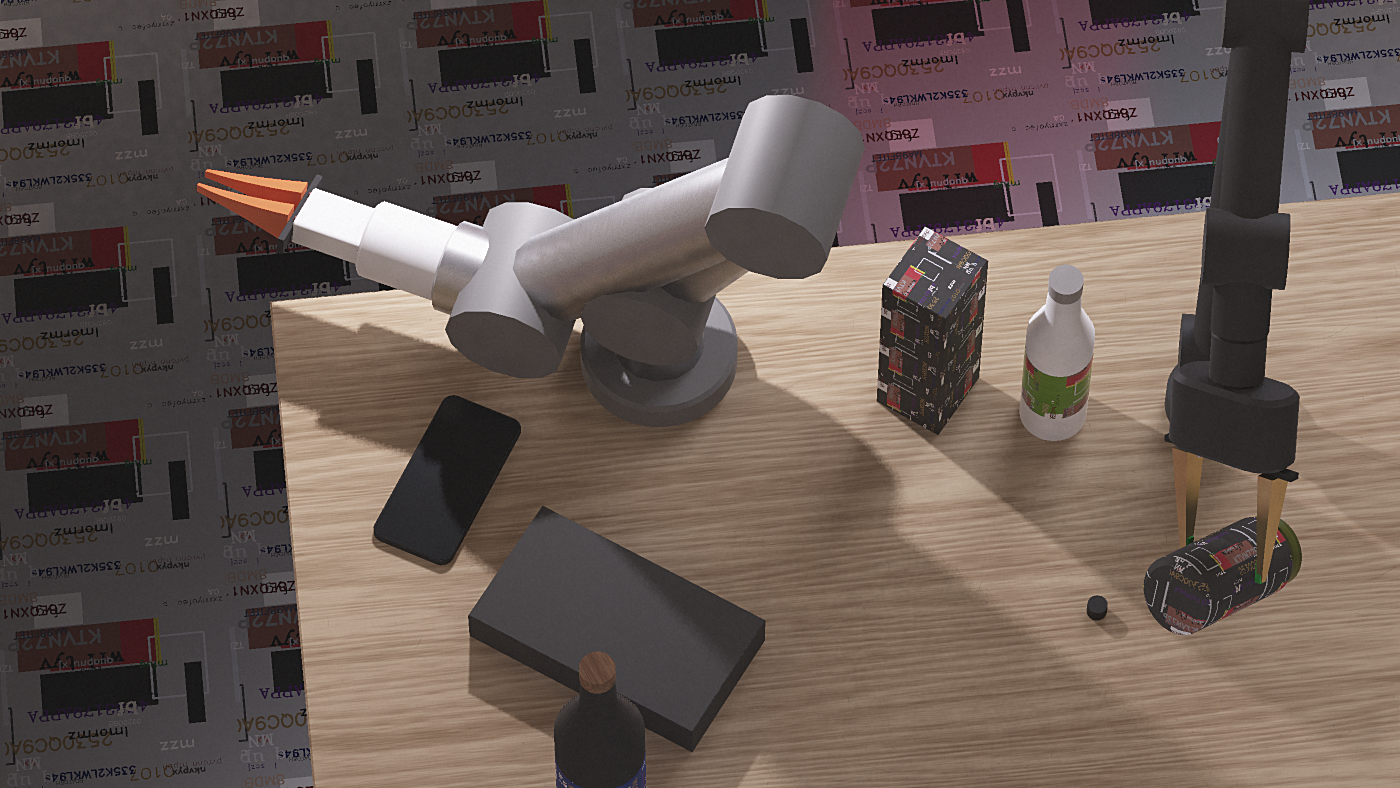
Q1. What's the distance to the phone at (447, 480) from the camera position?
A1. Estimated at 542 centimeters.

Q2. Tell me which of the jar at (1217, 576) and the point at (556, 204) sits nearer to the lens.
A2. The jar at (1217, 576), by the look of it.

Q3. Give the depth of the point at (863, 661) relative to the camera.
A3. I'd say 534 centimeters.

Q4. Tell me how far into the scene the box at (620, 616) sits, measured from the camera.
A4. 532 centimeters from the camera.

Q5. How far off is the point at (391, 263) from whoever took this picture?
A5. It's about 540 centimeters away.

